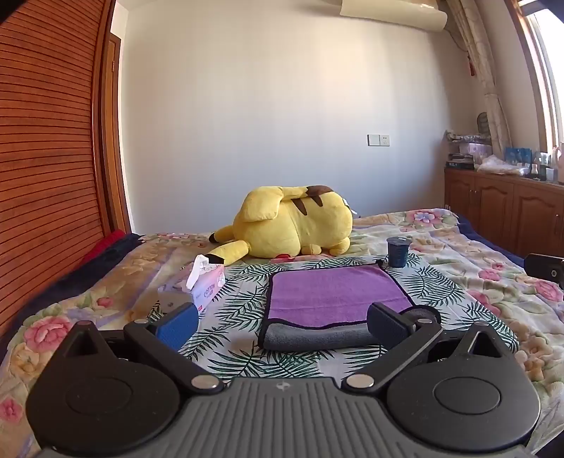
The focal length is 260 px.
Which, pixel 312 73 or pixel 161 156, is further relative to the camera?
pixel 161 156

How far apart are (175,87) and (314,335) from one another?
1.901m

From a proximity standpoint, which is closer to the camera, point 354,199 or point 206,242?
point 206,242

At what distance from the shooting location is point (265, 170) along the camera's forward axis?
1.742 metres

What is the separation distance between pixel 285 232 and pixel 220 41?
163.3cm

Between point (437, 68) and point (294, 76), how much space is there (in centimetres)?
118.8

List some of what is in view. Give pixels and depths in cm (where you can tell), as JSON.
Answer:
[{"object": "tissue box", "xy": [206, 283], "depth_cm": 50.8}, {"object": "yellow plush toy", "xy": [292, 225], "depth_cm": 80.2}, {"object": "leaf-print cloth", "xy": [240, 299], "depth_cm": 53.5}, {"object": "wooden wardrobe", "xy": [45, 141]}, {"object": "purple towel", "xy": [335, 294], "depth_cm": 52.5}, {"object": "dark blue cup", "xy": [398, 251], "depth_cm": 62.1}]

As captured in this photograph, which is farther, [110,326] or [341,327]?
[110,326]

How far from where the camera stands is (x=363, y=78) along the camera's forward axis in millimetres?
1549

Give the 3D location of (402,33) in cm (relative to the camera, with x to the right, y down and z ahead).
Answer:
(92.6, -166.0, 139.9)

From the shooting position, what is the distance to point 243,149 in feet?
5.557

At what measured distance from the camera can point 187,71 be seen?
58.69 inches

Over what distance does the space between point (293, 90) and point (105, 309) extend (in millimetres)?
1689

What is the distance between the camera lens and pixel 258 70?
1.520 meters

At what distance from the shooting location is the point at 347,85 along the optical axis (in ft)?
5.141

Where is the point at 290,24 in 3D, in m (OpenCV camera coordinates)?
(0.039, -1.589, 1.401)

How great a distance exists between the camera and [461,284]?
545 mm

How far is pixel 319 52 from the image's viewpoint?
1.485 meters
